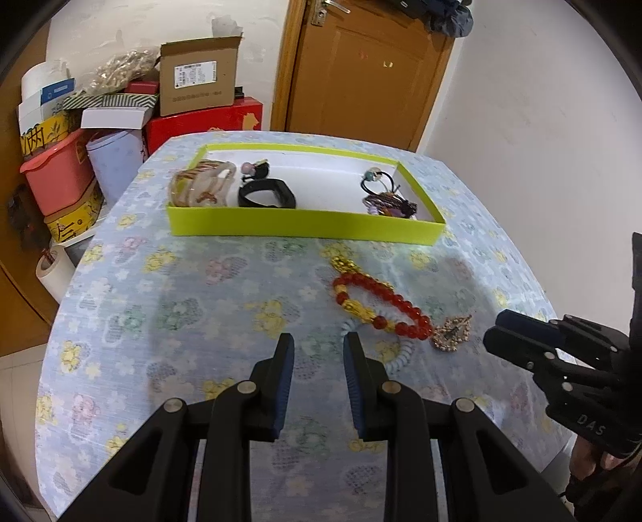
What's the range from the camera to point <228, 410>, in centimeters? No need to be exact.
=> 6 cm
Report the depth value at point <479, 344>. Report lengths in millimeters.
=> 183 mm
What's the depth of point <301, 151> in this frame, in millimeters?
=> 303 mm
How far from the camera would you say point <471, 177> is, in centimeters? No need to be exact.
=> 110 cm
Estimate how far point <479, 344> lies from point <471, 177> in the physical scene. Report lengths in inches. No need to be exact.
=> 52 in
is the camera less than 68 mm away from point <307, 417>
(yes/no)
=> No
